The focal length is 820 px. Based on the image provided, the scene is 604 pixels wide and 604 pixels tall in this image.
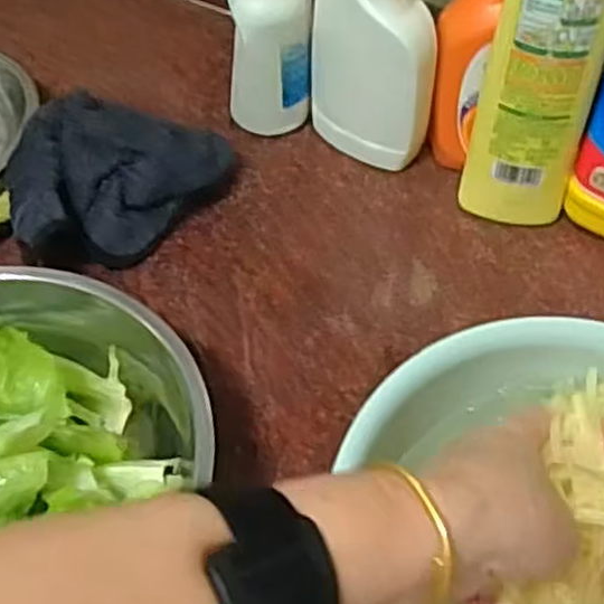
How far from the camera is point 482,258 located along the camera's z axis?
0.54m

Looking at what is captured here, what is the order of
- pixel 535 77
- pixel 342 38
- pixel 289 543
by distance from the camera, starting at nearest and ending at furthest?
1. pixel 289 543
2. pixel 535 77
3. pixel 342 38

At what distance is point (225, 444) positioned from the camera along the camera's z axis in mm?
464

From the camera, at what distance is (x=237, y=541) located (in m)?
0.22

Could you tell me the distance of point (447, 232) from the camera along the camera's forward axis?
558 mm

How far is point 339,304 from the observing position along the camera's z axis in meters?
0.53

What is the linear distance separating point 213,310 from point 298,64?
0.18 meters

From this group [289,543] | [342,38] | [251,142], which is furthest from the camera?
[251,142]

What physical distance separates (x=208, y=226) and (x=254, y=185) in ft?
0.16

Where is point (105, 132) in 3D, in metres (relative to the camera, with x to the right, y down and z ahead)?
(-0.128, -0.111, 0.541)

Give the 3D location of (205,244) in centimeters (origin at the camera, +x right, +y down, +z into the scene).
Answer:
(-6.5, -3.9, 55.5)

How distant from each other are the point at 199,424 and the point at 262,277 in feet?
0.54

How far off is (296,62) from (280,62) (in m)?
0.01

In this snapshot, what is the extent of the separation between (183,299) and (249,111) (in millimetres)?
164

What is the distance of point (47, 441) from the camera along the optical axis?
401mm

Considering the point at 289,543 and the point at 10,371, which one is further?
the point at 10,371

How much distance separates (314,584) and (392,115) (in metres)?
0.39

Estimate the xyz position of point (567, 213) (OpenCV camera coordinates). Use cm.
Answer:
(18.3, -6.1, 55.7)

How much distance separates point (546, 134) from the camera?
1.610ft

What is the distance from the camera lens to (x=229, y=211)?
570mm

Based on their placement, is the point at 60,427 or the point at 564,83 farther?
the point at 564,83

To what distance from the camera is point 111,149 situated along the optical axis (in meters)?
0.54

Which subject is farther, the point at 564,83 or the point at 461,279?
the point at 461,279
